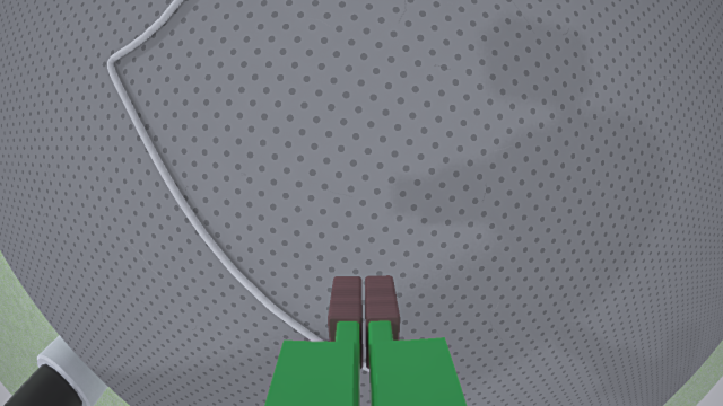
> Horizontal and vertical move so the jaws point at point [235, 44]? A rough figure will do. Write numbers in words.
Sixty-six millimetres left and ninety-five millimetres up
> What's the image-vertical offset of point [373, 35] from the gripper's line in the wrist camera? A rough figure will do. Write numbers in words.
Ninety-six millimetres up
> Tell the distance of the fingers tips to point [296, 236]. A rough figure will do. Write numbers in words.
Eighty-five millimetres
